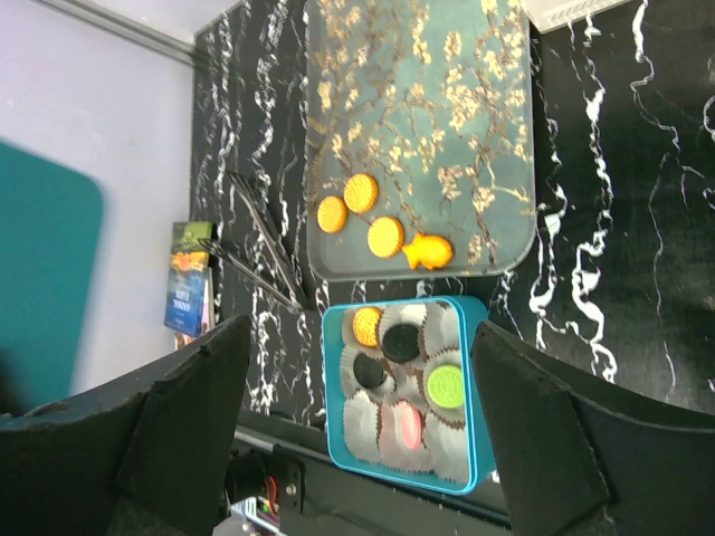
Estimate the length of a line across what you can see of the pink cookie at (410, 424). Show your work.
Actual size ≈ 4.8 cm
Opposite edges: (407, 403), (415, 448)
Size in the image = √((415 - 407)² + (448 - 403)²) = 46 px
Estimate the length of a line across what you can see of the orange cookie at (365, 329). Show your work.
Actual size ≈ 4.5 cm
Opposite edges: (363, 344), (368, 308)
Size in the image = √((368 - 363)² + (344 - 308)²) = 36 px
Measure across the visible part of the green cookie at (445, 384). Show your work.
Actual size ≈ 4.5 cm
Opposite edges: (445, 364), (445, 408)
Size in the image = 408 - 364 = 44 px
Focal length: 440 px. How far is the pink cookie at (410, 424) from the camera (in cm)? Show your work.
Depth = focal length · actual size / size in the image = 440 · 4.8 / 46 = 45.9 cm
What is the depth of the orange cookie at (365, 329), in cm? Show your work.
Depth = focal length · actual size / size in the image = 440 · 4.5 / 36 = 55.0 cm
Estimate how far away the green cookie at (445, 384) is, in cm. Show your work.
Depth = focal length · actual size / size in the image = 440 · 4.5 / 44 = 45.0 cm
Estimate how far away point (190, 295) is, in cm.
80.5
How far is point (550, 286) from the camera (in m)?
0.410
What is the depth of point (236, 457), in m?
0.638
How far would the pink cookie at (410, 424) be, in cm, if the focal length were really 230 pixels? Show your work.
Depth = focal length · actual size / size in the image = 230 · 4.8 / 46 = 24.0 cm
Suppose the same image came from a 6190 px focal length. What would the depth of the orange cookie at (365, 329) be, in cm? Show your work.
Depth = focal length · actual size / size in the image = 6190 · 4.5 / 36 = 773.8 cm
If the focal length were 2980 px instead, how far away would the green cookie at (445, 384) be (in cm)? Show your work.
Depth = focal length · actual size / size in the image = 2980 · 4.5 / 44 = 304.8 cm
